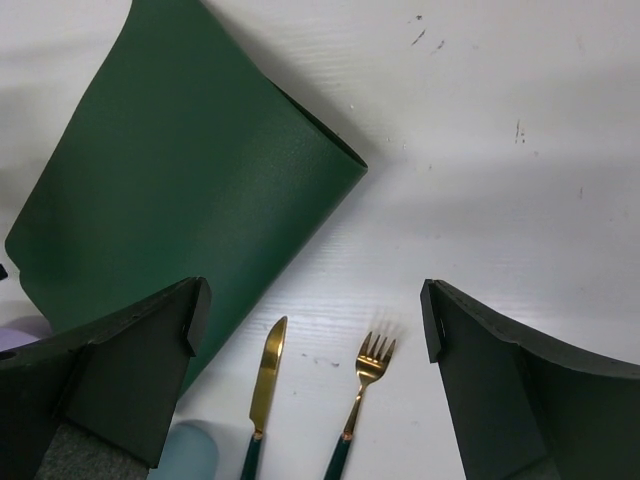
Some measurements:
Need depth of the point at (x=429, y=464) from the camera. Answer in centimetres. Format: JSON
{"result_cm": 31.2}
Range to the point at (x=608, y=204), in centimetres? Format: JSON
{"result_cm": 24.1}
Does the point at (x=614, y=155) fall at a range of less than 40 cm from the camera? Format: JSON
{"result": true}
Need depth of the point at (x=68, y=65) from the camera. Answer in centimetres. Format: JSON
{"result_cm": 30.3}
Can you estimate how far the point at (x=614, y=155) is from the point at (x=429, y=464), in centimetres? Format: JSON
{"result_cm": 26.1}
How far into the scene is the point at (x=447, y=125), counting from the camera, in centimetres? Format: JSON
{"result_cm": 25.2}
